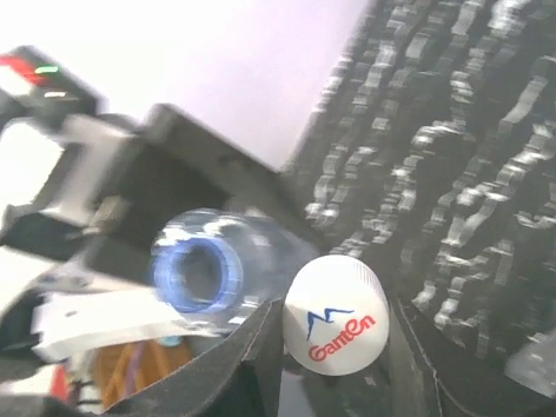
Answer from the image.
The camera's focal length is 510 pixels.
Input: What is the depth value of the white cap near [336, 313]? I need it in cm. Answer in a sentence.
Output: The distance from the camera to the white cap near [336, 313] is 13.2cm.
Input: Judging from the image, how far is the spot at pixel [431, 385] from the white cap near [336, 313]? I need it in cm. Answer in a sentence.
Output: The segment joining the spot at pixel [431, 385] and the white cap near [336, 313] has a length of 5.6cm.
Input: How far off is the spot at pixel [442, 250] from whoever took this picture? I need it in cm. Answer in a sentence.
Output: In camera coordinates, the spot at pixel [442, 250] has a depth of 51.0cm.
